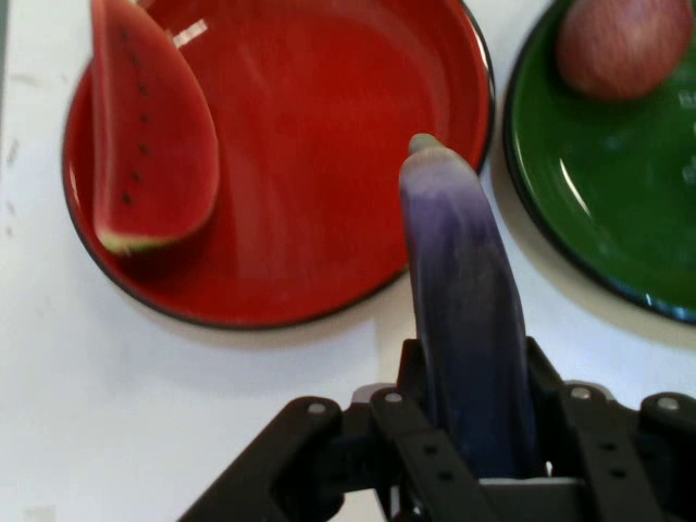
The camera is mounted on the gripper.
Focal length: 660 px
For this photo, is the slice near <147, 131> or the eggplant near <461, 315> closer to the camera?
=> eggplant
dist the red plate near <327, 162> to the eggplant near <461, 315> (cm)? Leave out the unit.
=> 23.7
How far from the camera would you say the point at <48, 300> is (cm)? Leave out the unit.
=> 39.9
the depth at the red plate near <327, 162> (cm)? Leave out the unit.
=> 38.0
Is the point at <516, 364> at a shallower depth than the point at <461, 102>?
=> Yes
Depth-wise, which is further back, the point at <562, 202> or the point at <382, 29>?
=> point at <382, 29>
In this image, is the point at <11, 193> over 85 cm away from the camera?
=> No
